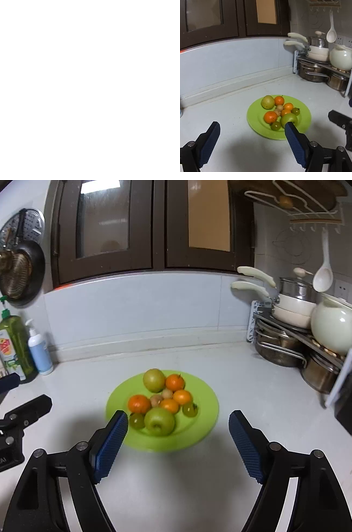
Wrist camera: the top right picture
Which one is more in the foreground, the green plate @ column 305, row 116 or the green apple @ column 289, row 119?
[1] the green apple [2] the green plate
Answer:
1
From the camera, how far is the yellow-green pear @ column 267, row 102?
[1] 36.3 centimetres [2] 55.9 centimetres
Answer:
1
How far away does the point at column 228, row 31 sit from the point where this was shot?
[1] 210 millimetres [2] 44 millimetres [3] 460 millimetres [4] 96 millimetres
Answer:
3
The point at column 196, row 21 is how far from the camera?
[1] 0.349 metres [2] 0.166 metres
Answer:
1
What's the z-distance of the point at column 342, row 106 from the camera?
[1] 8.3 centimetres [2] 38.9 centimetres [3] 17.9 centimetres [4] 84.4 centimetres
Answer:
2
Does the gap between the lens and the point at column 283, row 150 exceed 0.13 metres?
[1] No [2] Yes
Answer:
2
